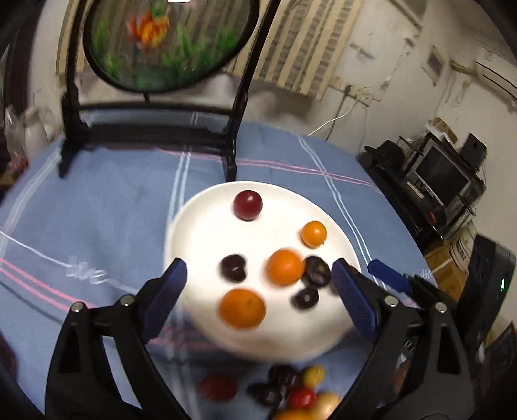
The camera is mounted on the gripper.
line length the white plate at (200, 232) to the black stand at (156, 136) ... 21.7cm
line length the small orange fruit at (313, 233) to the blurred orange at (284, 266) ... 8.4cm
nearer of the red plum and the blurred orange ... the blurred orange
